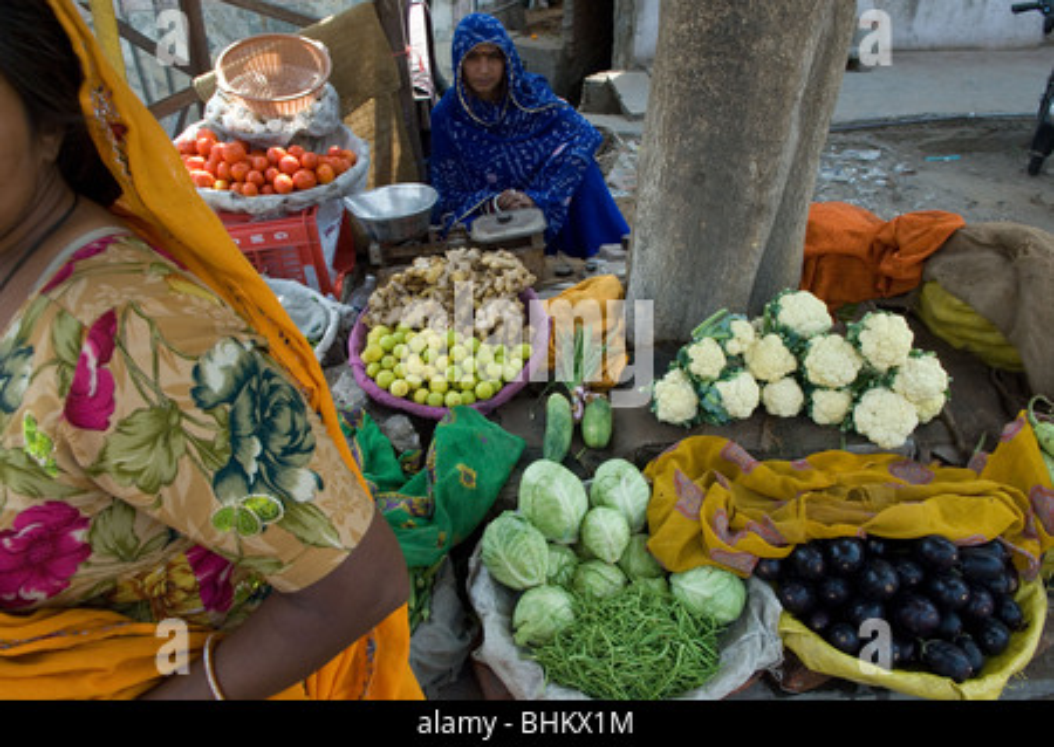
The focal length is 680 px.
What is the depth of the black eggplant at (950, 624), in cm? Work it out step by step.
Opposite edges: (953, 611), (943, 639)
Actual size ~ 9.1 cm
Size in pixels = sqrt((953 - 943)**2 + (639 - 611)**2) = 30 px
Depth = focal length * actual size / size in pixels = 680 * 9.1 / 30 = 206.3 cm
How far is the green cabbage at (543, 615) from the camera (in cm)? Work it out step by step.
Opposite edges: (512, 615), (575, 615)
Actual size ~ 19.9 cm
Size in pixels = 575 - 512 = 63 px
Depth = focal length * actual size / size in pixels = 680 * 19.9 / 63 = 214.8 cm
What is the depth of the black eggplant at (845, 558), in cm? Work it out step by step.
Opposite edges: (825, 552), (865, 552)
Actual size ~ 12.7 cm
Size in pixels = 865 - 825 = 40 px
Depth = focal length * actual size / size in pixels = 680 * 12.7 / 40 = 215.9 cm
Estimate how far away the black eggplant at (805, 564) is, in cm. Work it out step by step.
Opposite edges: (812, 543), (812, 581)
Actual size ~ 12.2 cm
Size in pixels = 581 - 543 = 38 px
Depth = focal length * actual size / size in pixels = 680 * 12.2 / 38 = 218.3 cm
